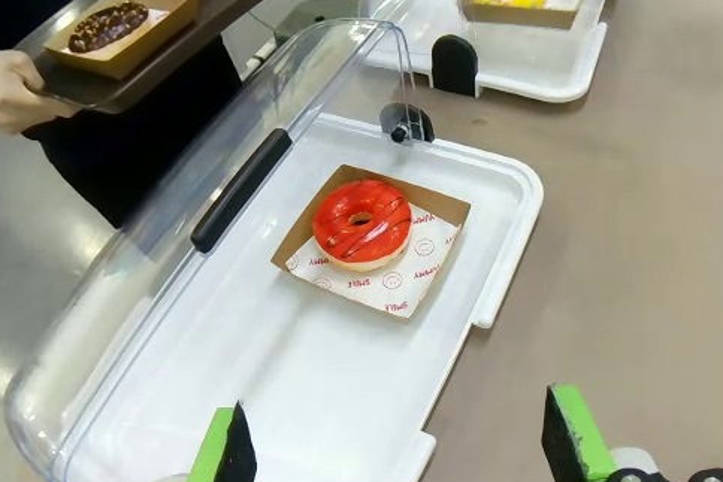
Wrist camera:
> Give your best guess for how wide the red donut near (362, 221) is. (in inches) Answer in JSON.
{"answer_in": 3.5}
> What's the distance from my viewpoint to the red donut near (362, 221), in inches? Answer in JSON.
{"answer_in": 19.5}
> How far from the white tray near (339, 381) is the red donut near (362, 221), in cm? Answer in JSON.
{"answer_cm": 14.7}
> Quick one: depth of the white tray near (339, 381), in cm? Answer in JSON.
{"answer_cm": 43.9}
